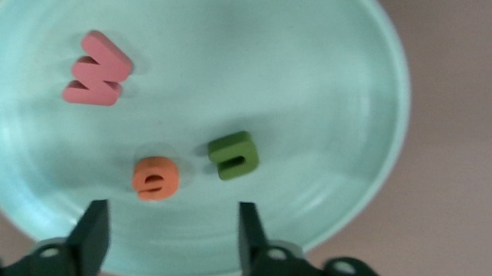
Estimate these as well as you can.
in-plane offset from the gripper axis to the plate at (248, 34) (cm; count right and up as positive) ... +3.3, +8.3
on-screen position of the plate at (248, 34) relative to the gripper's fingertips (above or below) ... above
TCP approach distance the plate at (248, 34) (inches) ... 0.3
